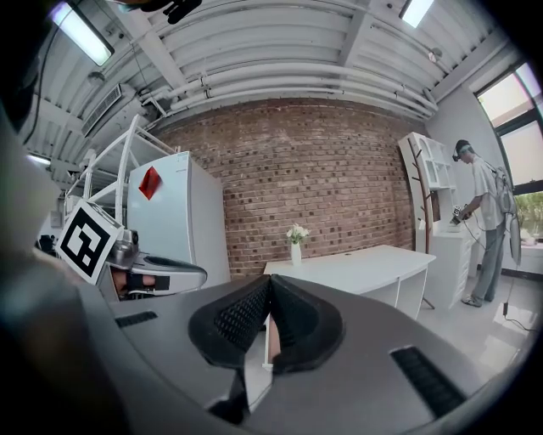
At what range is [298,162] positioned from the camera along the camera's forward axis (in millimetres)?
1142

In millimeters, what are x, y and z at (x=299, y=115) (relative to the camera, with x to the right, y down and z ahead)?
(284, -1042, 1170)

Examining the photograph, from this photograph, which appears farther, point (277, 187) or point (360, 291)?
point (277, 187)

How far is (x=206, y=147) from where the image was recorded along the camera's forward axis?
118.7 centimetres

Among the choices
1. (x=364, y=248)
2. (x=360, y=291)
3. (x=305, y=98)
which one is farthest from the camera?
(x=305, y=98)

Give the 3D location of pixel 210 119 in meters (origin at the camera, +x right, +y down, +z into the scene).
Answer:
(-0.706, -1.085, 1.207)

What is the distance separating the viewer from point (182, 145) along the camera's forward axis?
1.20 metres

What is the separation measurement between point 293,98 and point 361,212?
1.46 meters

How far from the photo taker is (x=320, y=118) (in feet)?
3.81

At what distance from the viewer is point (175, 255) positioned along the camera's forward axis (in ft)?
1.76

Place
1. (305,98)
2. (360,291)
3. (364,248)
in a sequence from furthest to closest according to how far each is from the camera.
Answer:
(305,98) → (364,248) → (360,291)

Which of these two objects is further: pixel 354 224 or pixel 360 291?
pixel 354 224

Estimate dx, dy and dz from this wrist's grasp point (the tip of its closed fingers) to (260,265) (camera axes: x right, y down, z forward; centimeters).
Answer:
(-9.6, 40.8, 100.1)

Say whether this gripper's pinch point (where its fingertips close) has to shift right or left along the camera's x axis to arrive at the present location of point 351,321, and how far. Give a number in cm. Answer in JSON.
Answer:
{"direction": "right", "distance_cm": 4.1}

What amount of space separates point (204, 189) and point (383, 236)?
1.65 meters

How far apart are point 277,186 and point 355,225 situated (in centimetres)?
81.3

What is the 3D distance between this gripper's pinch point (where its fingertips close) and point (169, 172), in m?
0.75

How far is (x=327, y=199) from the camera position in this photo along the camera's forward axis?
1.12 meters

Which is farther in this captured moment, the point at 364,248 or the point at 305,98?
the point at 305,98

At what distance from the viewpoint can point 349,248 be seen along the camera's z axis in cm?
108.6

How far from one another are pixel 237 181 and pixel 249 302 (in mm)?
1180

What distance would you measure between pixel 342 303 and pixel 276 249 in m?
1.09

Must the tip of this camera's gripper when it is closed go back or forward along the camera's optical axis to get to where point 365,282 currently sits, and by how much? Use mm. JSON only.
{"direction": "forward", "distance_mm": 450}

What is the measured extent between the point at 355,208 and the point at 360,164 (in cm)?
46.8

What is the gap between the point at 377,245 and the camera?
1.07 metres

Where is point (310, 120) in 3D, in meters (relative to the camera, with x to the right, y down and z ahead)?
(0.398, -0.990, 1.163)

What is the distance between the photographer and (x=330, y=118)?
3.803ft
